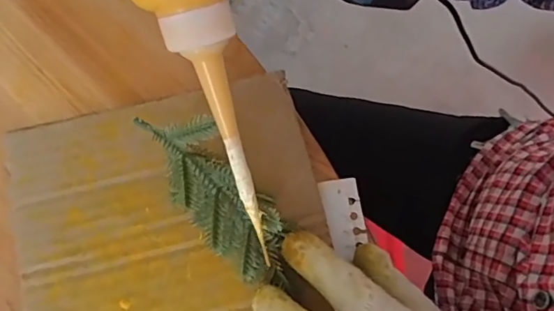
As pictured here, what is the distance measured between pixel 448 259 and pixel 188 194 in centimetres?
30.2

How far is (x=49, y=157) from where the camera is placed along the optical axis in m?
0.277

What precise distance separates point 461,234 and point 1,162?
0.388m

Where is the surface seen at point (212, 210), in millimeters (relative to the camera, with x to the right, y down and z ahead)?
(-33, 28, 248)

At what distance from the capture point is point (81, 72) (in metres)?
0.299

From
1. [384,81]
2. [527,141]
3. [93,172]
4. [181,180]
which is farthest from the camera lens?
[384,81]

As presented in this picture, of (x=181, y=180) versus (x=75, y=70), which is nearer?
(x=181, y=180)

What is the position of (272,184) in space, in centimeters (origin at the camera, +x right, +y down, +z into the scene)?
(-0.2, 1.6, 26.8)

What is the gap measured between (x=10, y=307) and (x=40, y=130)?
0.099 m

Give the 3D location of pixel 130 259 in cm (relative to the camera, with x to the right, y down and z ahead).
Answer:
(-7.8, 5.5, 26.1)

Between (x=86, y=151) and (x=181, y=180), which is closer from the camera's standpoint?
(x=181, y=180)

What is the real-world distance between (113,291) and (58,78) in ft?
0.440

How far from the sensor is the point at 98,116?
284 mm

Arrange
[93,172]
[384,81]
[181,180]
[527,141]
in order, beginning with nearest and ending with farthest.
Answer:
[181,180], [93,172], [527,141], [384,81]

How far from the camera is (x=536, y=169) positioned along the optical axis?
38.4 cm

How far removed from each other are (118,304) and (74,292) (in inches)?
0.96

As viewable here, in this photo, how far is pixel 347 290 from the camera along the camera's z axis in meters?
0.225

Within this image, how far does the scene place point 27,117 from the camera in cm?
28.9

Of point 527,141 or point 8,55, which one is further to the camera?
point 527,141

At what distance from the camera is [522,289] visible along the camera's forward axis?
0.320m

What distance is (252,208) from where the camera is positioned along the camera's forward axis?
23.0cm

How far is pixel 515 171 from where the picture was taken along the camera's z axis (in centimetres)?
40.5

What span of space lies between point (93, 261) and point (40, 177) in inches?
2.29
